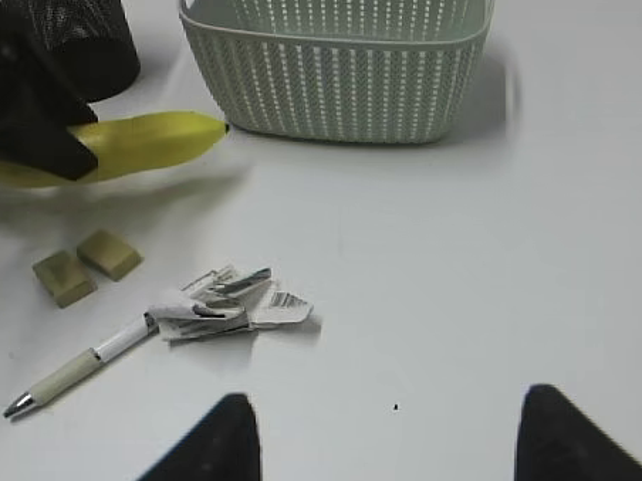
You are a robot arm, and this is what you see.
(1) Hit the yellow-brown eraser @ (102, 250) from its right side, as seen in the image: would it move toward the picture's middle?
A. yes
B. no
Solution: B. no
(2) Viewed in portrait after an anticlockwise quarter-turn, does the yellow-brown eraser lie toward the bottom or top?
A. top
B. bottom
Solution: B. bottom
